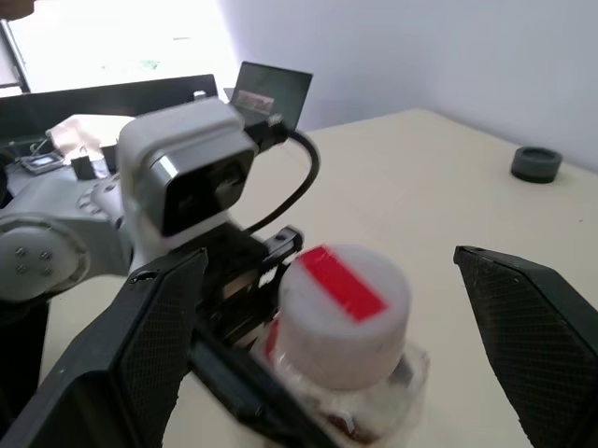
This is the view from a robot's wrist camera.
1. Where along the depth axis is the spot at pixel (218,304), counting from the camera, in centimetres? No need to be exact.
16 cm
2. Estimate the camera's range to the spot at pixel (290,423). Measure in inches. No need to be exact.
4 in
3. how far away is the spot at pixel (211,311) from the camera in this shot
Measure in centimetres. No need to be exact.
15 cm
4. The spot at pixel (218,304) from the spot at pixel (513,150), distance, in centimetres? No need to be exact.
68 cm
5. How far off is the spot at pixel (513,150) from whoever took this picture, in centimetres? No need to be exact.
66 cm
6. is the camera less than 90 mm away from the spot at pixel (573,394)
Yes
